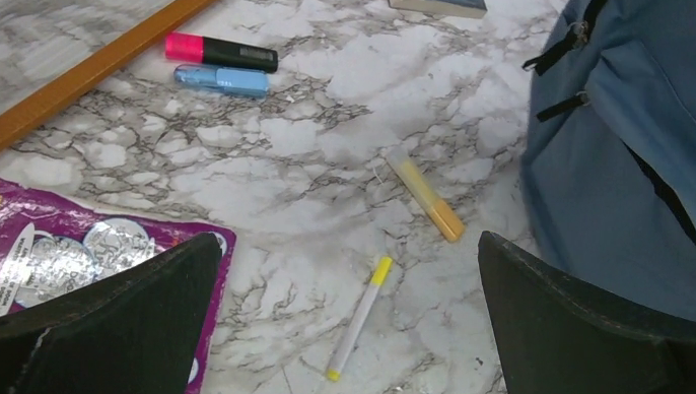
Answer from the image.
As the crow flies, the pink highlighter at x=221, y=50 to the yellow cap at x=381, y=268 is 260 mm.
Point x=403, y=163 is more remote from the camera than the purple pack at x=56, y=253 by 150 mm.
The distance between the lens and the yellow cap at x=381, y=268 is 426 mm.
In this photo, of the yellow-orange marker at x=426, y=197 and the bag at x=665, y=141, the more distant one is the yellow-orange marker.
For the pink highlighter at x=221, y=50 versus point x=686, y=354, closer to the camera is point x=686, y=354.
Along the camera's viewing axis, point x=91, y=189 is 363 mm out.
The depth of point x=68, y=351 is 76 mm.
